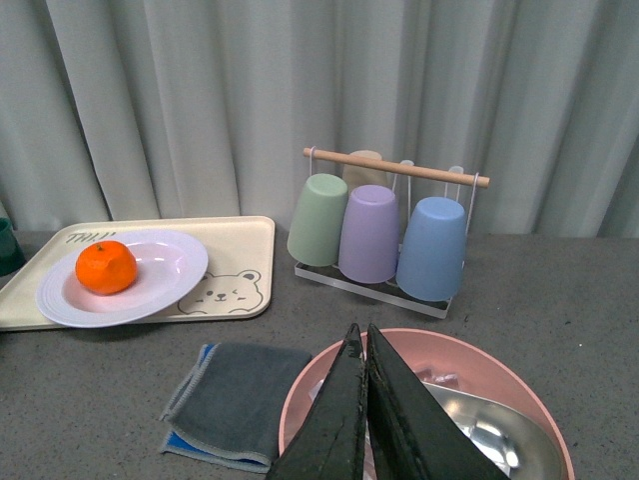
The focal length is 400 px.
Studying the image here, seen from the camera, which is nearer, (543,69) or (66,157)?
(543,69)

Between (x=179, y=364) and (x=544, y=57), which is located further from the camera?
(x=544, y=57)

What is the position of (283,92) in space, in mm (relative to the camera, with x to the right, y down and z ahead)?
(-55, -229, 597)

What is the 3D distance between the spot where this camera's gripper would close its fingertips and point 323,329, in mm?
419

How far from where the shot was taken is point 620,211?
70.0cm

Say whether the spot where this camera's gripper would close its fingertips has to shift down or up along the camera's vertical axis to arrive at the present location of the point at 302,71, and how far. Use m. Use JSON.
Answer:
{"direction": "up", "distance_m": 0.275}

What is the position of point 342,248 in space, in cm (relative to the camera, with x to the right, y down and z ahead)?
(2.9, 0.4, 50.5)

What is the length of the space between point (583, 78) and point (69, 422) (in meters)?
0.810

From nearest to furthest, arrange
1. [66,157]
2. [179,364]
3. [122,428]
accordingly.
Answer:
[122,428] → [179,364] → [66,157]

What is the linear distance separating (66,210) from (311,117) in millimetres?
476

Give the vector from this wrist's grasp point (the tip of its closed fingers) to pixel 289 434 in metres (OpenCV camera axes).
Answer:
(-0.031, 0.117, 0.191)

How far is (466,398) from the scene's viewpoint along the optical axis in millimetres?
304

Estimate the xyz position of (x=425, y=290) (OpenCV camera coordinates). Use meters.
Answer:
(0.125, 0.054, 0.469)

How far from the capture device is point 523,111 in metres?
0.636

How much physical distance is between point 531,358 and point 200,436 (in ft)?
1.239

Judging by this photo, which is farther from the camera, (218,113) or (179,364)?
(218,113)

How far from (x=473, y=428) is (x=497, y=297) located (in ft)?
1.025

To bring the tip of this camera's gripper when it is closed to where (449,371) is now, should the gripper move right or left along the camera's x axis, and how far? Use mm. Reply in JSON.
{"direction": "right", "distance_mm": 109}

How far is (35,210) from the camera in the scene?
72.3cm

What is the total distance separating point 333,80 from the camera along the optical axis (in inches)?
24.01

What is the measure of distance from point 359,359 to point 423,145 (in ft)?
2.138

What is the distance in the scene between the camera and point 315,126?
24.76 inches

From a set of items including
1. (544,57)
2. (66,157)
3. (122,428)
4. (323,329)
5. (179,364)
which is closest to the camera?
(122,428)

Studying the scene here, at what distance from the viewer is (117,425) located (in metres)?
0.393

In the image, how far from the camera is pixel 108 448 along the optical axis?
0.373 meters

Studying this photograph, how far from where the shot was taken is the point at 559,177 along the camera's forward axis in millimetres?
695

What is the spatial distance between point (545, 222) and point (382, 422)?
0.780 m
